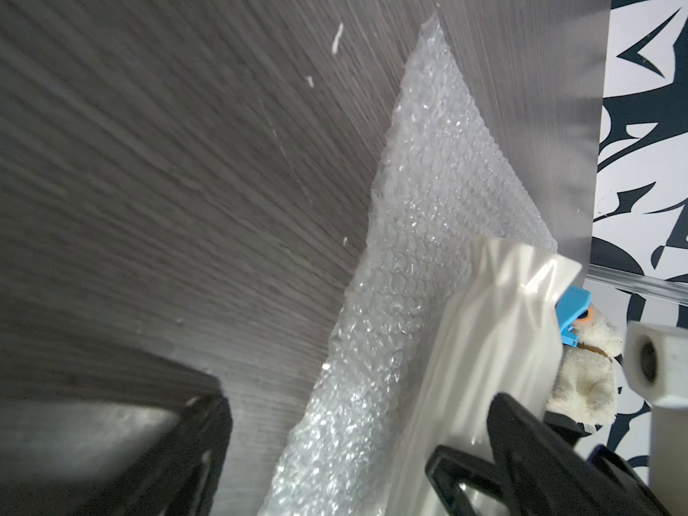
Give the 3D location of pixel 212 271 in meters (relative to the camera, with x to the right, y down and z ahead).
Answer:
(-0.038, 0.004, 0.084)

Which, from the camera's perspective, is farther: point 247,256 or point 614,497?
point 247,256

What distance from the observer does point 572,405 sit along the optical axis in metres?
0.60

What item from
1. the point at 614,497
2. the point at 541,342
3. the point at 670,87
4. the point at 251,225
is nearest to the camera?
the point at 614,497

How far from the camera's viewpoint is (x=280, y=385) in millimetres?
111

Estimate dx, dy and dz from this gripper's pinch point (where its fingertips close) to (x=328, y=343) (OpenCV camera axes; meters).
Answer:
(-0.009, -0.014, 0.028)

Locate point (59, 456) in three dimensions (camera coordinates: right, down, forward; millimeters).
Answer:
(-66, 43, 69)

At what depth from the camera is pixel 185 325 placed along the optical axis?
82mm

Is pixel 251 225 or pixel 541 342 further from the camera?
pixel 541 342

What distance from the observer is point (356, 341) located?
137mm

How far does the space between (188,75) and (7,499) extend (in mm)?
97

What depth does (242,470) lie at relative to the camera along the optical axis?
0.353 feet

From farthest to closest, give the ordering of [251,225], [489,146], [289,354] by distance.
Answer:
[489,146], [289,354], [251,225]

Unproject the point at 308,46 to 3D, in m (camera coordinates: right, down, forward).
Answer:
(-0.011, -0.061, 0.087)

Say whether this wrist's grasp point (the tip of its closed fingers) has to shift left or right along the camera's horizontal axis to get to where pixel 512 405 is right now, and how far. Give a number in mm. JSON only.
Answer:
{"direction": "right", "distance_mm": 49}

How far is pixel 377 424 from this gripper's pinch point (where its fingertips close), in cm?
8.2

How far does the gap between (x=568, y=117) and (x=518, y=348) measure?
0.30m

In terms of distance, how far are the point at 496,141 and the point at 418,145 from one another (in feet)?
0.31

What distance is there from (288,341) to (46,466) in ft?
0.21

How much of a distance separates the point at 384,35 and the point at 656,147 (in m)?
0.63

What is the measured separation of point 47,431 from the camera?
0.07 metres

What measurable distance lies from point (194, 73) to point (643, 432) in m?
0.98

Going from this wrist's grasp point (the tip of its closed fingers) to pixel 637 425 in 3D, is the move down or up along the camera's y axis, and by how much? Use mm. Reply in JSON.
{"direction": "down", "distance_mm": 302}

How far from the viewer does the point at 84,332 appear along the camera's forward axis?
6.7cm

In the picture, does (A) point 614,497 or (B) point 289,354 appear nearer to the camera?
(A) point 614,497

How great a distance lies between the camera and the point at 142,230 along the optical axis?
0.07 meters

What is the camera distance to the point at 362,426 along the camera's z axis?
0.16 meters
